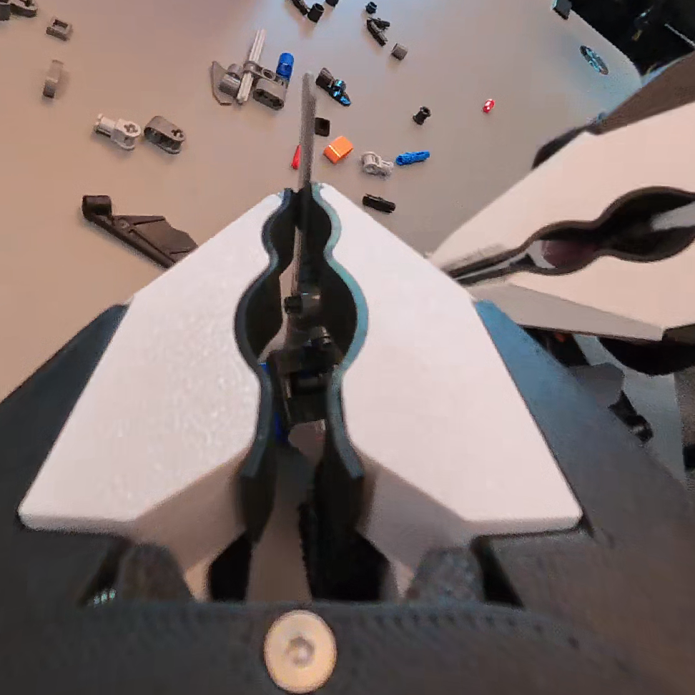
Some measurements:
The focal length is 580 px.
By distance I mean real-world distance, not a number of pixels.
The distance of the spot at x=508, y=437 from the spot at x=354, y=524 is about 0.9 inches.
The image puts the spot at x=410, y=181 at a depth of 11.5 inches.
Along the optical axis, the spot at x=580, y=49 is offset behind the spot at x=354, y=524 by 17.2 inches.
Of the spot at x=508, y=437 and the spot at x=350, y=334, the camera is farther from the spot at x=350, y=334.
